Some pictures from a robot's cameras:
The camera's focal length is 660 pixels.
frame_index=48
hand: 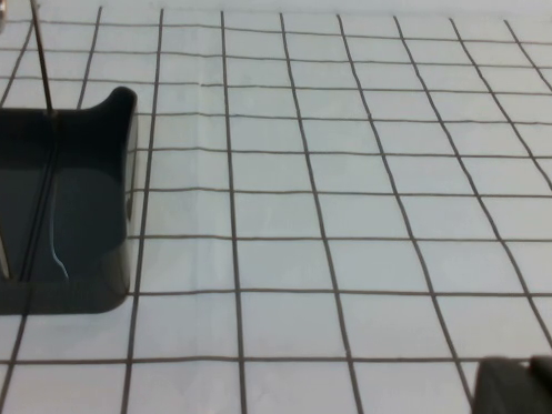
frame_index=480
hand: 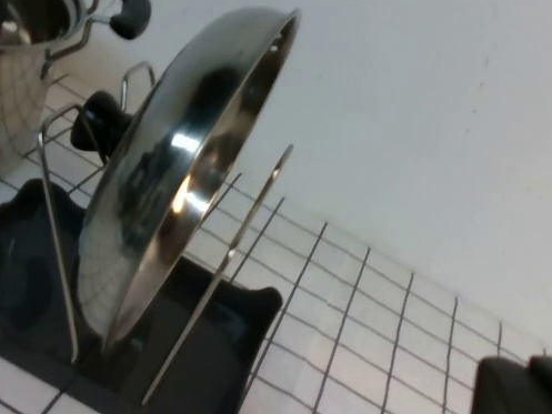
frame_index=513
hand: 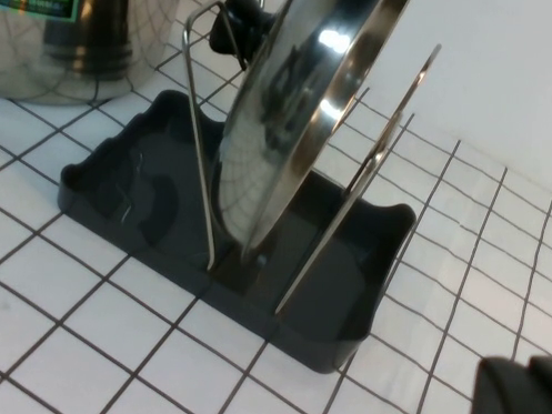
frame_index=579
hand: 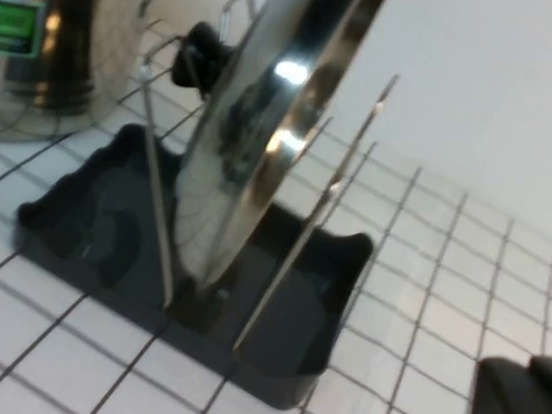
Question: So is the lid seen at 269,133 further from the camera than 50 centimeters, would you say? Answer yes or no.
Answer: No.

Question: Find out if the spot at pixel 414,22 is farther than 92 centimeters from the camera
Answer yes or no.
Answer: No.

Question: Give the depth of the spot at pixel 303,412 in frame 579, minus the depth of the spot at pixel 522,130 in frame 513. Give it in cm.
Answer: -22.3

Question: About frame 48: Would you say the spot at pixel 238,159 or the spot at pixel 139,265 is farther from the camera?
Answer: spot at pixel 238,159

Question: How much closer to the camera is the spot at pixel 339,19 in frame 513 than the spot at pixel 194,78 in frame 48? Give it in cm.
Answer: 20.9

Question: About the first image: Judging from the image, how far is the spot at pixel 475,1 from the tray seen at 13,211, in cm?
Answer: 43.1

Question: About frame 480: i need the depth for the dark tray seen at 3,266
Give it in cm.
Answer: 44.1

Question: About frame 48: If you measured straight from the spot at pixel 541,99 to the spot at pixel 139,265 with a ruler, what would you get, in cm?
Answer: 32.9

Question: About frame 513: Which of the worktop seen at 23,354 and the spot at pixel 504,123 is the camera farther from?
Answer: spot at pixel 504,123

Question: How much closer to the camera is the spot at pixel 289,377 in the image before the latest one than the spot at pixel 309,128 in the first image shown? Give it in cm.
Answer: 6.2

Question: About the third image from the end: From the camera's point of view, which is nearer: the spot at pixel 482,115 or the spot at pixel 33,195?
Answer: spot at pixel 33,195

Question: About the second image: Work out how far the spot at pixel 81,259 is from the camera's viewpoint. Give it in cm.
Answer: 32.5

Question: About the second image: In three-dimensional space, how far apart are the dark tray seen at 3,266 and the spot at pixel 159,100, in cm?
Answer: 20.5

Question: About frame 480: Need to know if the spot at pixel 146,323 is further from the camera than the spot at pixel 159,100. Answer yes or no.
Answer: Yes.

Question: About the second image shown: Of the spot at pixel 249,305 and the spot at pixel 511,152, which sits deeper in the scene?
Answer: spot at pixel 511,152

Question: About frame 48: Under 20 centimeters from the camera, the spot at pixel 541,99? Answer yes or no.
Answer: No.

